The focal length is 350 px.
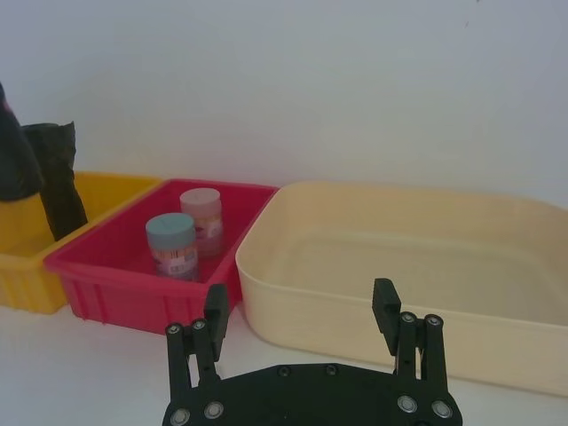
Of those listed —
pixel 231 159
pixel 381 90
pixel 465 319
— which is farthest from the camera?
pixel 231 159

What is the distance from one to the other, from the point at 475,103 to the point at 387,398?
429 millimetres

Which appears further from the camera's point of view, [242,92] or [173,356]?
[242,92]

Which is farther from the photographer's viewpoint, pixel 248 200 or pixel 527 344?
pixel 248 200

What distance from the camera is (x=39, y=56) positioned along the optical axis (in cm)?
54.2

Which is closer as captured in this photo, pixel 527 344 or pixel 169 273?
pixel 527 344

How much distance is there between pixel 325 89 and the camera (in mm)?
470

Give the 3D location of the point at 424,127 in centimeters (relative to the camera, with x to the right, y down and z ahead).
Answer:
(18.2, -11.3, 45.6)

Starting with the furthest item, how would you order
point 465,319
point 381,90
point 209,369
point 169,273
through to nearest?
1. point 381,90
2. point 169,273
3. point 465,319
4. point 209,369

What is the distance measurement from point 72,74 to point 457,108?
0.571m

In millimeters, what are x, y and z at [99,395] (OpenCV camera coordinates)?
(-154, 151, 286)

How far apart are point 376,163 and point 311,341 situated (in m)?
0.284

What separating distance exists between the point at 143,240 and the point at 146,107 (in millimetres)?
232

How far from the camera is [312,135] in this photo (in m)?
0.503

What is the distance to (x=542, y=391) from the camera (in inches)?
11.11

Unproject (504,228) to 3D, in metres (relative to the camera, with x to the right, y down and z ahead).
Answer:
(0.282, 0.020, 0.445)

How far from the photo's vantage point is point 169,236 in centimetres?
34.7

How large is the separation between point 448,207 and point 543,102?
16.1 centimetres

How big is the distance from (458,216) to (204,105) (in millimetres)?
395

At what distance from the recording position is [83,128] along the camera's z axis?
0.590m

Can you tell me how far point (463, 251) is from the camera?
463 mm

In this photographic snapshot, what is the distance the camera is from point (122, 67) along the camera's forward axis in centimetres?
53.2

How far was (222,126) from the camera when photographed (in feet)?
1.754
